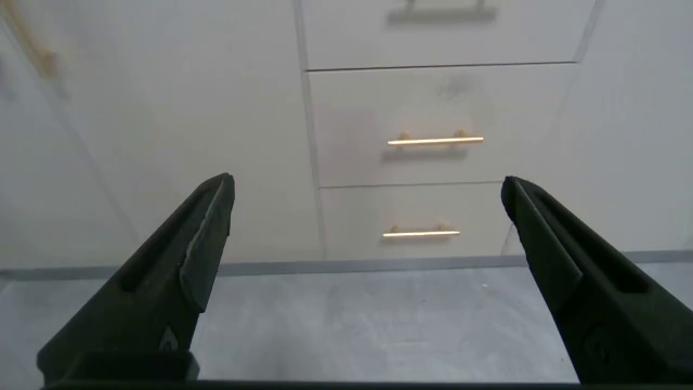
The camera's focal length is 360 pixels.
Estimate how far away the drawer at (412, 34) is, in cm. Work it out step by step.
Real size: about 40.5 cm
Opposite edges: (305, 34), (583, 34)
Apparent size = 583 - 305 = 278 px
Depth = focal length * real size / apparent size = 360 * 40.5 / 278 = 52.4 cm
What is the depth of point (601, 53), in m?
0.54
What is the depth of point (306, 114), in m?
0.59
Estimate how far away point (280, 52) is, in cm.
51.8
